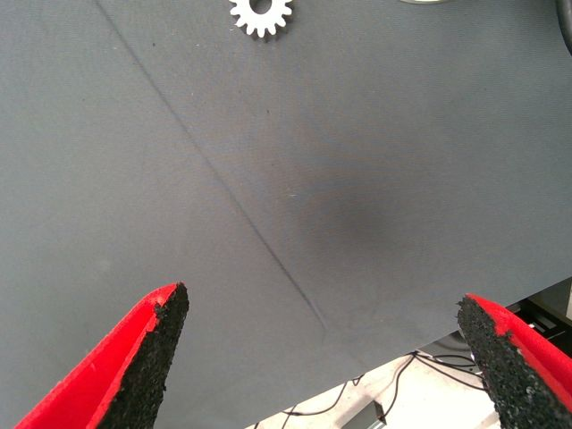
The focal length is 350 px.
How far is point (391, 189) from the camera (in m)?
0.280
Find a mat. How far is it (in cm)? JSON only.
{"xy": [268, 224], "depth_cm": 29.1}
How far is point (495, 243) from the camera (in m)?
0.291
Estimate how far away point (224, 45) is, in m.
0.251
